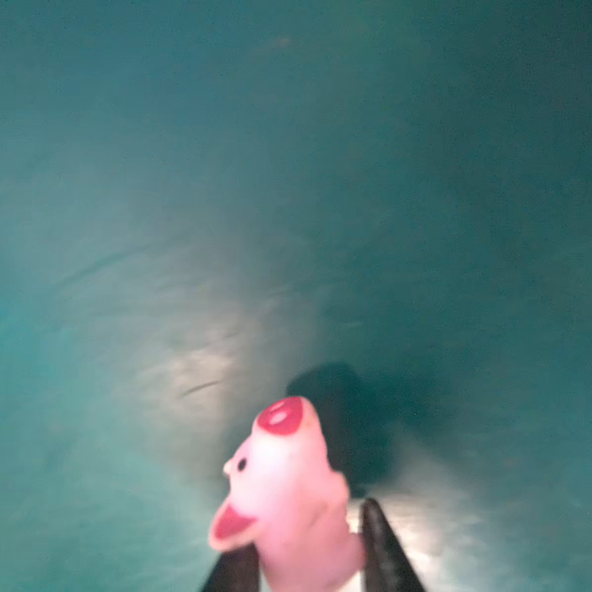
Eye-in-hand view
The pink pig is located 1 in from the end effector's fingertips.
